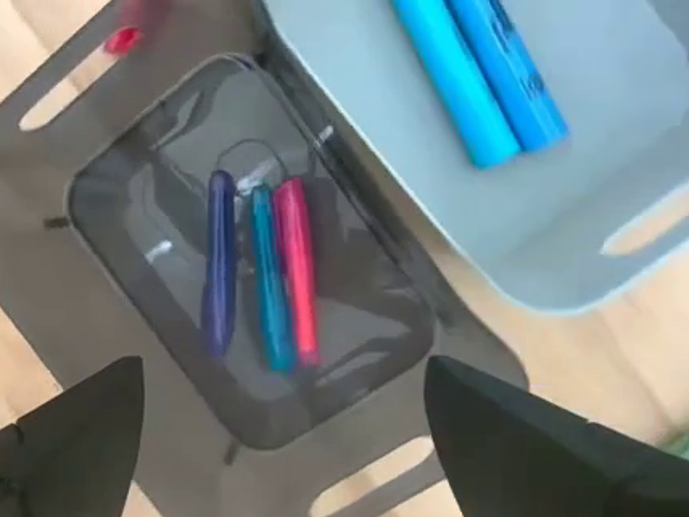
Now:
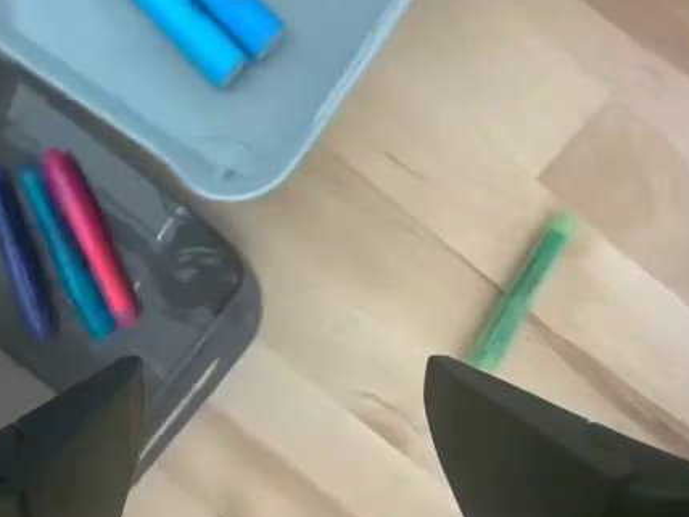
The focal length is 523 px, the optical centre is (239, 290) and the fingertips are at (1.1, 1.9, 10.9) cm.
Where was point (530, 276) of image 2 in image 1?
out of view
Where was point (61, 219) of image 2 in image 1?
[278, 250]
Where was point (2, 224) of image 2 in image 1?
[218, 237]
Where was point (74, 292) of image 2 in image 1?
[269, 322]
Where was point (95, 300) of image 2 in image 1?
[284, 336]
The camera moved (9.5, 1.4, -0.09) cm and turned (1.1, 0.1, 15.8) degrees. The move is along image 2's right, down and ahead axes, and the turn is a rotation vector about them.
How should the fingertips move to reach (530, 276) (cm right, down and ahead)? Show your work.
Match in image 1: out of view, so can't triangulate
Estimated depth ≈ 23.8 cm
Right of the camera ≈ 13.4 cm
Down from the camera ≈ -0.6 cm
Offset = (right, down, depth) - fingertips = (13.4, -0.6, 23.8) - (1.1, 1.9, 10.9) = (12.3, -2.5, 12.9) cm
Would closing now pinch that exact spot? no
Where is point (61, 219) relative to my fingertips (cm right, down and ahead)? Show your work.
Match in image 1: (278, 250)
Lens distortion: small
Corrected for the turn = (278, 250) rotated by (-1.1, -0.1, -15.8) degrees = (266, 251)
Shift in x = 266 - 61 = 205 px
Pixels from centre = 266 - 239 = 27 px
Depth = (focal length × move right - pixels from centre × move ahead) / shift = (523 × 9.5 - 27 × (-0.09)) / 205 = (4968.5 - (-2.43)) / 205 = 4970.93 / 205 = 24.2 cm
Right of the camera = (x - centre x) × depth / focal length = (61 - 239) × 24.2 / 523 = -8.2 cm
Down from the camera = (y - centre y) × depth / focal length = (219 - 290) × 24.2 / 523 = -3.3 cm
Offset = (right, down, depth) - fingertips = (-8.2, -3.3, 24.2) - (1.1, 1.9, 10.9) = (-9.3, -5.2, 13.3) cm
Would closing now pinch that exact spot? no
